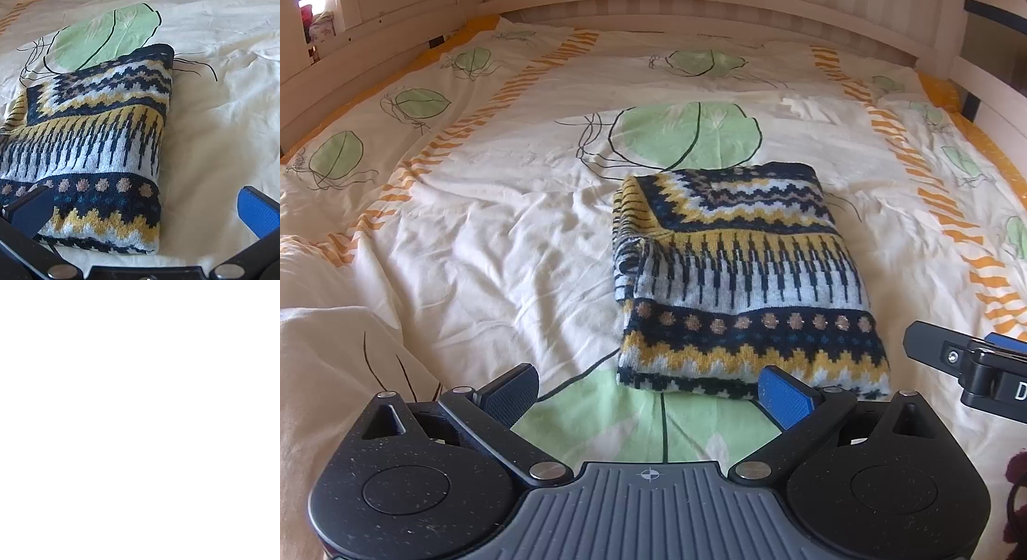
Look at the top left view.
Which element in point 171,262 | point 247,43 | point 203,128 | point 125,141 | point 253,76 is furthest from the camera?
point 247,43

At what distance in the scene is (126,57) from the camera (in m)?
0.38

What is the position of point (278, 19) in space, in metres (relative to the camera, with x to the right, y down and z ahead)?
(0.245, -0.212, 0.426)

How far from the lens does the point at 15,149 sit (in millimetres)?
269

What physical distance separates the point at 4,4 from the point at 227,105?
3.127ft

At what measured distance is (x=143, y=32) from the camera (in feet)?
1.65

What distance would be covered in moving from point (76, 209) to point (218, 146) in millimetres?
144

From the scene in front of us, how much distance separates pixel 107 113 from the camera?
0.911 feet

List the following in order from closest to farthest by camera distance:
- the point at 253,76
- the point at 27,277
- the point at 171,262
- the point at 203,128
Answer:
1. the point at 27,277
2. the point at 171,262
3. the point at 203,128
4. the point at 253,76

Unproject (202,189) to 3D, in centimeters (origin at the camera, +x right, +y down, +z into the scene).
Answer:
(5.3, 4.3, 23.7)

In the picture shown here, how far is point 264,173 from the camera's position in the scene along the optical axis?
23.3cm

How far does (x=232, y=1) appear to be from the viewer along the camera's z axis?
0.50 m

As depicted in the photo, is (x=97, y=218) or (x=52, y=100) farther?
(x=52, y=100)

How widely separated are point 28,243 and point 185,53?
15.03 inches

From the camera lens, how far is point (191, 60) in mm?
384

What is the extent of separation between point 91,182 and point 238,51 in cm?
28.9

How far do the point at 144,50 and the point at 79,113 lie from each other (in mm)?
140

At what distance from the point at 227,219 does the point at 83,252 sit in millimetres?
120

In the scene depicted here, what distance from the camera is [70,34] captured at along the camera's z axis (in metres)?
0.56

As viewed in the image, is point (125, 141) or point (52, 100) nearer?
point (125, 141)

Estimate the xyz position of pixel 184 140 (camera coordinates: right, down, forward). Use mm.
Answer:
(44, 1, 277)

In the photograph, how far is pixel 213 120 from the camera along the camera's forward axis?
29.0 cm

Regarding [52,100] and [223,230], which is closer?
[223,230]
